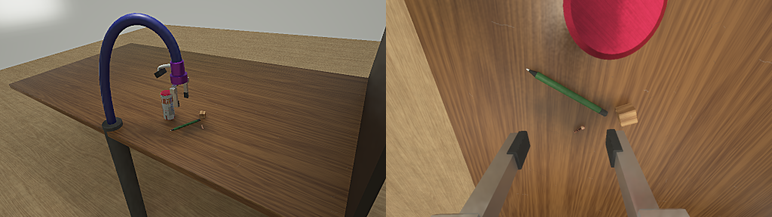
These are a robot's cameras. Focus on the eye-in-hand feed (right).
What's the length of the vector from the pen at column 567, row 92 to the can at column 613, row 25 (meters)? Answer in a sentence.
The can at column 613, row 25 lies at a distance from the pen at column 567, row 92 of about 0.157 m.
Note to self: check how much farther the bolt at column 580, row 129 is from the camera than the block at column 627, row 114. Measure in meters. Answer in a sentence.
The camera's distance to the bolt at column 580, row 129 is greater than its distance to the block at column 627, row 114 by 0.036 m.
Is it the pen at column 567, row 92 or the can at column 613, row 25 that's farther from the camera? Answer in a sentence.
Ranking the pen at column 567, row 92 and the can at column 613, row 25 by depth, the farther comes out as the pen.
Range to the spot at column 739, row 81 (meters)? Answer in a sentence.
The spot at column 739, row 81 sits 0.235 m from the camera.
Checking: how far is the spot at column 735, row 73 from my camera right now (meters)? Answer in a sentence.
The camera is separated from the spot at column 735, row 73 by 0.228 m.
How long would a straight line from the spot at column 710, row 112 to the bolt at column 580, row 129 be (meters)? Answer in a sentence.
Measured point to point, the spot at column 710, row 112 and the bolt at column 580, row 129 are 0.238 m apart.
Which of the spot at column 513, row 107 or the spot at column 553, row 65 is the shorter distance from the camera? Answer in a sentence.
Depth-wise, of the spot at column 513, row 107 and the spot at column 553, row 65, the nearer is the spot at column 553, row 65.
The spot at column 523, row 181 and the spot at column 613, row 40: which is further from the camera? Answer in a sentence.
Of the spot at column 523, row 181 and the spot at column 613, row 40, the one with the larger depth is the spot at column 523, row 181.
